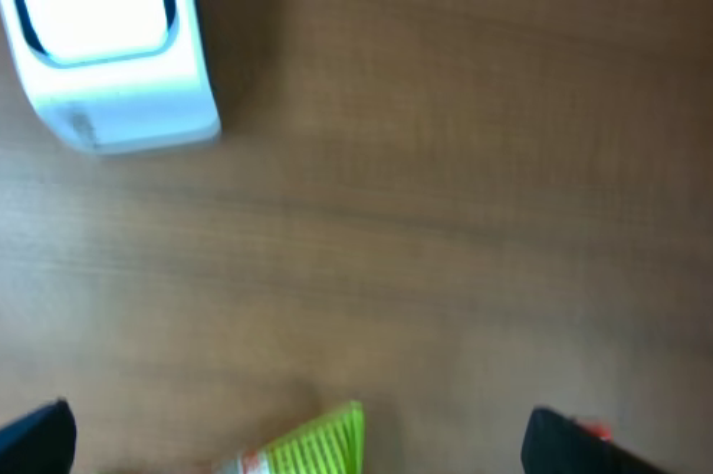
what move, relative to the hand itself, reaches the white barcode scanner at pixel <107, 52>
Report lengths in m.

left 0.090 / up 0.068 / forward 0.163

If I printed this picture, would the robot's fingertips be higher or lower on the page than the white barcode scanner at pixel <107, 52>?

lower

